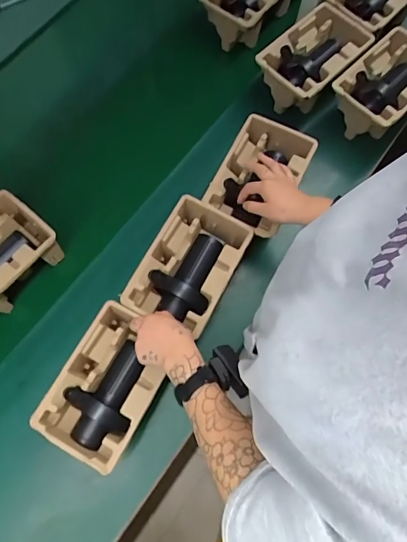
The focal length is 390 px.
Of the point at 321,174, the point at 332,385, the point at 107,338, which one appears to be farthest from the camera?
the point at 321,174

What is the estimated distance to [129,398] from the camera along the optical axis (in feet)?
2.005

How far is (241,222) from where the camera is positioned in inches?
27.51

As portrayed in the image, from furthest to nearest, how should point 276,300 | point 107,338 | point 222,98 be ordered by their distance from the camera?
point 222,98 > point 107,338 > point 276,300

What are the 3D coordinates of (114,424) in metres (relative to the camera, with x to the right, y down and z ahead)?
(-0.141, 0.244, 0.628)

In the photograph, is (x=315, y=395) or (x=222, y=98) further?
(x=222, y=98)

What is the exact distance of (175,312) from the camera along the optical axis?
2.226 ft

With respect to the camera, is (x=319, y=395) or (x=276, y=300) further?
(x=276, y=300)

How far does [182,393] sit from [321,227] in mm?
279

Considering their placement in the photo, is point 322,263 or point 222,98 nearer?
point 322,263

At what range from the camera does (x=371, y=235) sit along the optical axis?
317mm

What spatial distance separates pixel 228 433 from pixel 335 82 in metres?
0.670

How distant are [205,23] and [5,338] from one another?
2.569 ft

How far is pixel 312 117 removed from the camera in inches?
33.80

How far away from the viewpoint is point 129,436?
1.962ft

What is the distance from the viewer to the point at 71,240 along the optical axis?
113.4cm

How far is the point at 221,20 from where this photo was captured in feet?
2.789

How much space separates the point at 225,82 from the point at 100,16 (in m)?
0.394

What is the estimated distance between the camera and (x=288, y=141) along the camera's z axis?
2.478ft

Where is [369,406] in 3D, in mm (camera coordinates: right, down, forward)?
(96, 78, 230)

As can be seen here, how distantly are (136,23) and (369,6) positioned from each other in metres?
0.673

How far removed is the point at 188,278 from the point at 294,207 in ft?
0.704

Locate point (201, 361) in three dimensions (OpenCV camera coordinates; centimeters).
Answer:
(-0.2, 12.2, 53.4)
